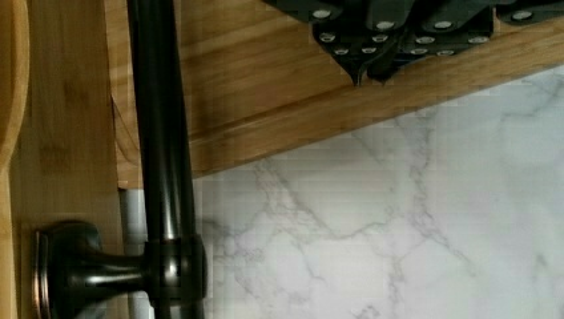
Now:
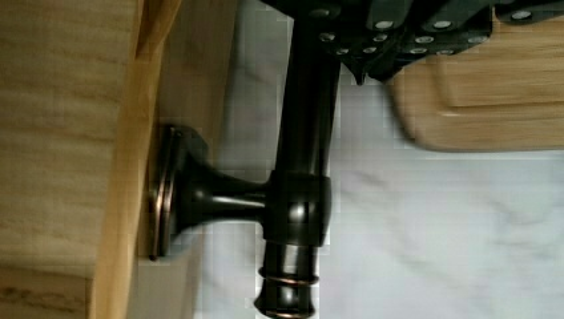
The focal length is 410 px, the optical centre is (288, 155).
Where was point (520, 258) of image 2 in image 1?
[239, 264]
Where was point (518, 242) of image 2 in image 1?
[234, 251]
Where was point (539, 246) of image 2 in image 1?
[253, 250]
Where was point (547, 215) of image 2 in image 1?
[254, 221]
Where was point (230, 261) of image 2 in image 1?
out of view
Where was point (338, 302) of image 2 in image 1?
out of view
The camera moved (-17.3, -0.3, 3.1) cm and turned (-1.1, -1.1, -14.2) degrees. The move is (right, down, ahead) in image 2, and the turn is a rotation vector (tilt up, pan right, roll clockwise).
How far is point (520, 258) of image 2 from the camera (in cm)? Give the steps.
Match in image 1: (239, 264)
Lens distortion: small
With the camera's turn undone = (239, 264) rotated by (1.1, 1.1, 14.2) degrees = (223, 241)
Shift in x = 223 − 520 = -297 px
Pixels from centre = 223 − 288 = -65 px
Depth = (focal length × move right − pixels from centre × move ahead) / shift = (410 × (-17.3) − (-65) × 3.1) / (-297) = (-7093 − (-201.5)) / (-297) = -6891.5 / (-297) = 23.2 cm
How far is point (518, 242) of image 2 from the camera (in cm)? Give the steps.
Match in image 1: (234, 251)
Lens distortion: small
With the camera's turn undone = (234, 251) rotated by (1.1, 1.1, 14.2) degrees = (221, 227)
Shift in x = 221 − 518 = -297 px
Pixels from centre = 221 − 288 = -67 px
Depth = (focal length × move right − pixels from centre × move ahead) / shift = (410 × (-17.3) − (-67) × 3.1) / (-297) = (-7093 − (-207.7)) / (-297) = -6885.3 / (-297) = 23.2 cm
